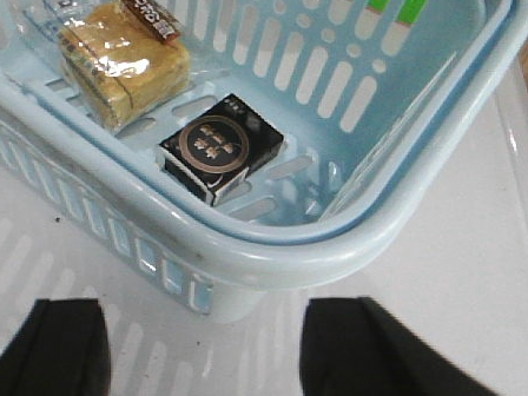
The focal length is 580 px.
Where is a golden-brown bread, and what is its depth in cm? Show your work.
Location: (127, 71)
Opposite edges: (95, 9), (154, 105)
Span in pixels = sqrt((154 - 95)^2 + (105 - 9)^2) = 113 px
Physical span ≈ 8.2 cm
Depth = focal length * physical span / span in pixels = 580 * 8.2 / 113 = 42.1 cm
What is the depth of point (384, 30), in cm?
34.3
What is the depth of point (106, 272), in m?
0.381
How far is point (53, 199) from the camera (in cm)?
38.3
